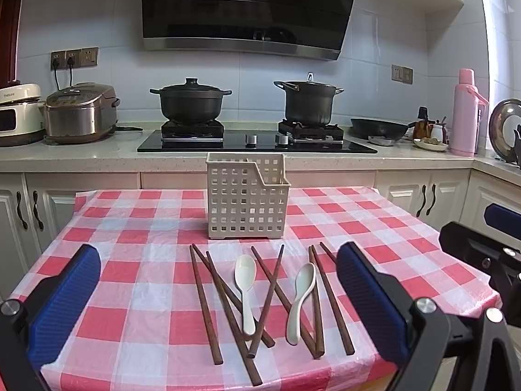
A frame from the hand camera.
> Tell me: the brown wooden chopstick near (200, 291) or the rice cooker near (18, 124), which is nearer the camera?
The brown wooden chopstick is the nearer one.
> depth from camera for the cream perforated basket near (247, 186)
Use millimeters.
Depth: 489 mm.
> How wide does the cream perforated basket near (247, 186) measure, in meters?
0.141 m or so.
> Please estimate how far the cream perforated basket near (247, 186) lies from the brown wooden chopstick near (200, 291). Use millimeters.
~197 mm
